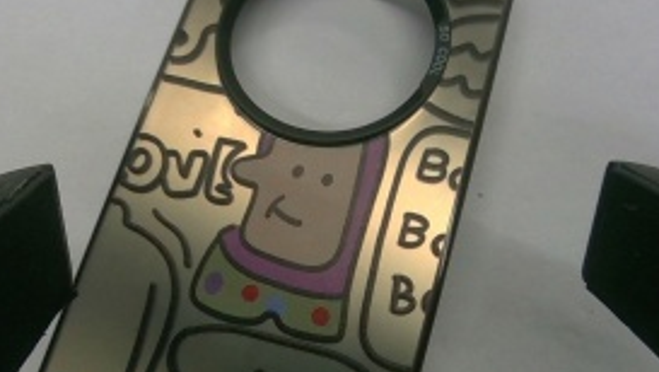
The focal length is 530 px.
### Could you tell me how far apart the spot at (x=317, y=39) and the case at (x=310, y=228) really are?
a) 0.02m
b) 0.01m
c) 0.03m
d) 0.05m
d)

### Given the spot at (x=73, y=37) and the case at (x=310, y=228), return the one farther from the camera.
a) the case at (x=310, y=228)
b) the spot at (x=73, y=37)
b)

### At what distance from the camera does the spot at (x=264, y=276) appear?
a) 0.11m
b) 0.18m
a)

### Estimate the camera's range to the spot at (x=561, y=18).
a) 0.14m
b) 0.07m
a)

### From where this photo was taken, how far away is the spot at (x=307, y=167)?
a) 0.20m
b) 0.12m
b)

